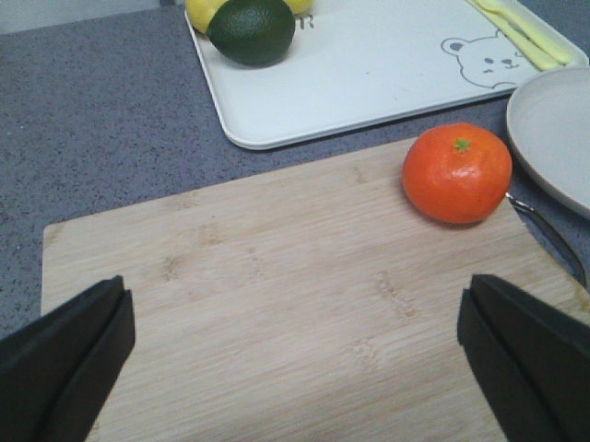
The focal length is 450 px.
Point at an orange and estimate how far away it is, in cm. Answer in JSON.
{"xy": [457, 165], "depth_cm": 29.5}
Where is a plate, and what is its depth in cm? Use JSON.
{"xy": [548, 117], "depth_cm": 42.1}
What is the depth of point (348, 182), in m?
0.350
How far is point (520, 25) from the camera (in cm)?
50.6
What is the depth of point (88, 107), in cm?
42.8
